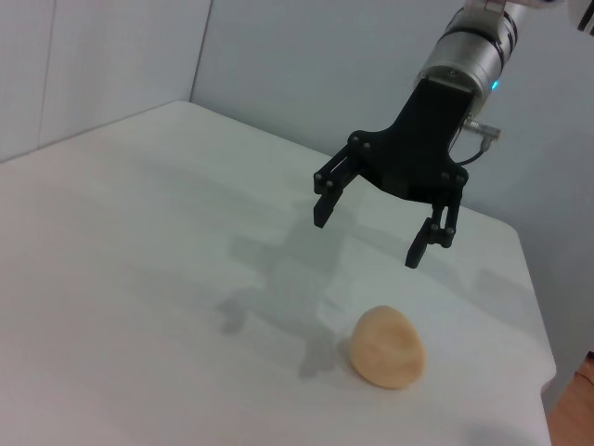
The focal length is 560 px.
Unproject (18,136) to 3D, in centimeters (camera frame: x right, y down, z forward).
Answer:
(-27.4, -9.0, 57.4)

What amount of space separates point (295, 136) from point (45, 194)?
472mm

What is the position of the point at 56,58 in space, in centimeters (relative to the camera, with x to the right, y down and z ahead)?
(-23.8, -17.0, 57.9)

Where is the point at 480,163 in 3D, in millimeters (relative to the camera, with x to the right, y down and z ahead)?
(295, -96, 885)

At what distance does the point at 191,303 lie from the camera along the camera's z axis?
470 mm

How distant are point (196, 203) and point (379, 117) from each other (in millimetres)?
380

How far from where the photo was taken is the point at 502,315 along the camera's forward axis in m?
0.628

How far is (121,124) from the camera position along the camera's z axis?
75.8cm

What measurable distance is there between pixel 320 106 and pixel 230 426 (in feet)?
2.058

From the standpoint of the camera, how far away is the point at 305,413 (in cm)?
40.1

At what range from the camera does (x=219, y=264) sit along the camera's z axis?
53.5 centimetres

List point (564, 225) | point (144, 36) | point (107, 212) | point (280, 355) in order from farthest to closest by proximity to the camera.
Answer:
point (564, 225), point (144, 36), point (107, 212), point (280, 355)

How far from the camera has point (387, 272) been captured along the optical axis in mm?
629

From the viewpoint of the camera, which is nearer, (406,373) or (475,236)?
(406,373)

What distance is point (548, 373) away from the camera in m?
0.552

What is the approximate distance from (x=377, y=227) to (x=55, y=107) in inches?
15.93

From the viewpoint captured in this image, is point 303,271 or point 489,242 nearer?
point 303,271

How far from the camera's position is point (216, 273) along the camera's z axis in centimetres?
51.9

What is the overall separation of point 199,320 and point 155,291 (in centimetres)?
4.6

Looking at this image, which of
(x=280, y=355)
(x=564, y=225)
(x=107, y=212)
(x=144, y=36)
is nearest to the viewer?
(x=280, y=355)

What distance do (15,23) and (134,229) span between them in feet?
0.684

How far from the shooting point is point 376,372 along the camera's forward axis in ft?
1.459
